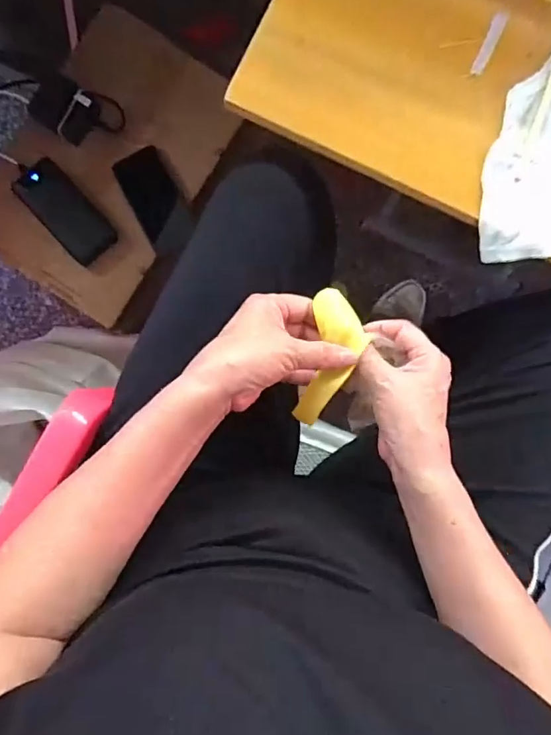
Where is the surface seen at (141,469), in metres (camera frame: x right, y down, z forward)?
(-0.087, 0.067, 0.315)

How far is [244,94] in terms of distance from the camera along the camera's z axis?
0.413m

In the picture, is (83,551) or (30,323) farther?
(30,323)

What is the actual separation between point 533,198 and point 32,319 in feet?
2.728

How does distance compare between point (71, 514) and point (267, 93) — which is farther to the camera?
point (267, 93)

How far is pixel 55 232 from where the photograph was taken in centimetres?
72.2

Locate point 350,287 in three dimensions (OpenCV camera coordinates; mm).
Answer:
(137, -147, 899)

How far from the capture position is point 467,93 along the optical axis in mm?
422

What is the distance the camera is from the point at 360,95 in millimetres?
431

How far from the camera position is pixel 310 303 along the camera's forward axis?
0.394 metres

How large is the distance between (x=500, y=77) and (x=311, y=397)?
1.031 ft

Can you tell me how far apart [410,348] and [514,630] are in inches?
8.26

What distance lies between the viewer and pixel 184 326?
1.623 feet

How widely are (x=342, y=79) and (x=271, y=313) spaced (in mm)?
229

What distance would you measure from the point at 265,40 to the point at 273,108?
0.205 feet

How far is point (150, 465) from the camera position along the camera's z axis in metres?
0.320

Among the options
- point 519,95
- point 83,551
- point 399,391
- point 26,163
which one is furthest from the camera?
point 26,163

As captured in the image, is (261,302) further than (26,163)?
No

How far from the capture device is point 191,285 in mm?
495

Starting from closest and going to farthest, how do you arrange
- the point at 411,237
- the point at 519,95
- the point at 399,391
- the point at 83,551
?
1. the point at 83,551
2. the point at 399,391
3. the point at 519,95
4. the point at 411,237

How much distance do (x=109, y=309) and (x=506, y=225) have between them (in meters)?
0.549

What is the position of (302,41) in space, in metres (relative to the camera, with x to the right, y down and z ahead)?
(0.023, -0.285, 0.430)

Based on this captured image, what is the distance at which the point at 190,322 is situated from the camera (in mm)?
500
